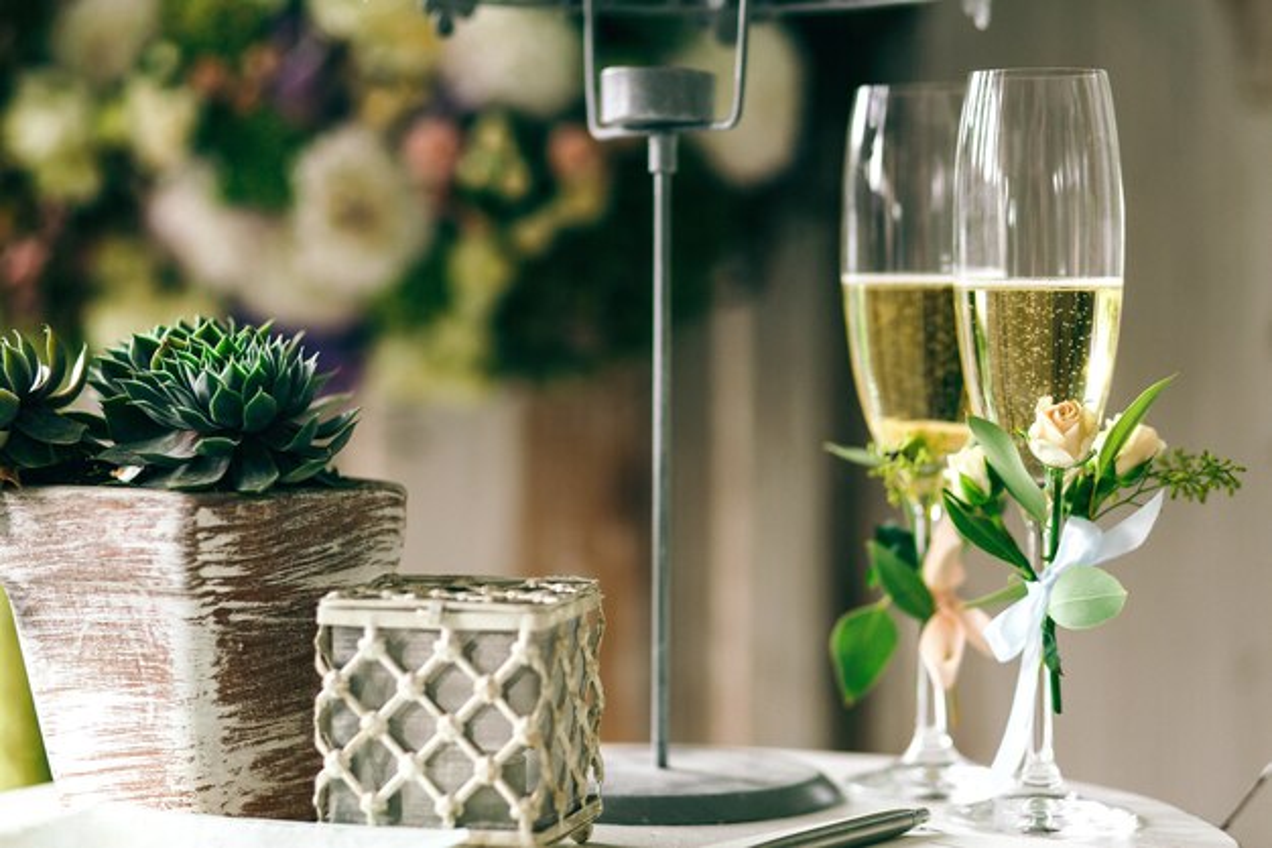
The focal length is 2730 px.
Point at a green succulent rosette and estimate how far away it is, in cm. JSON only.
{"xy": [218, 409], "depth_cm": 77.4}
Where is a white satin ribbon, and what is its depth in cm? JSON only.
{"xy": [1033, 613], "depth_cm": 80.6}
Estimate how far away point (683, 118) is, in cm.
86.7
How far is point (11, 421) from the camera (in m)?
0.798
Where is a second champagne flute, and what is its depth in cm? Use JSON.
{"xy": [1041, 326], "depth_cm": 81.6}
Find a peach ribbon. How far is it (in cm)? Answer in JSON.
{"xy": [949, 609], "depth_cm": 91.6}
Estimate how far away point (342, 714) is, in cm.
75.1
